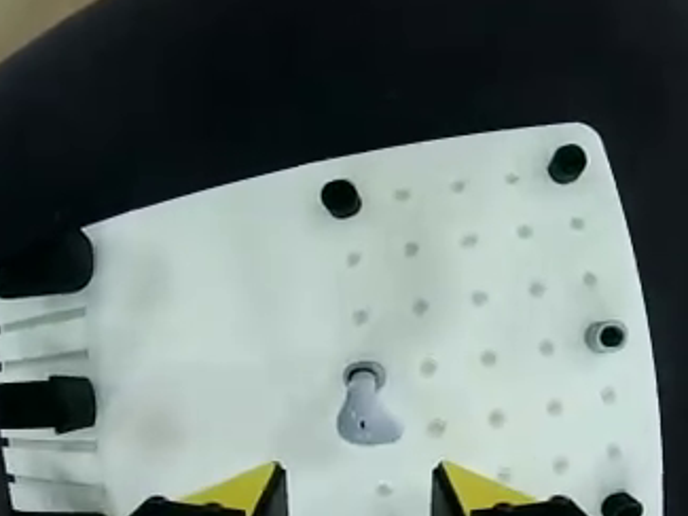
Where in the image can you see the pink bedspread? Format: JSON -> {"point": null}
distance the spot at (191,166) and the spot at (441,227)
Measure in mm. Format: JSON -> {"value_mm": 109}
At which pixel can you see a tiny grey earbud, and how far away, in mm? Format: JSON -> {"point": [363, 409], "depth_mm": 112}
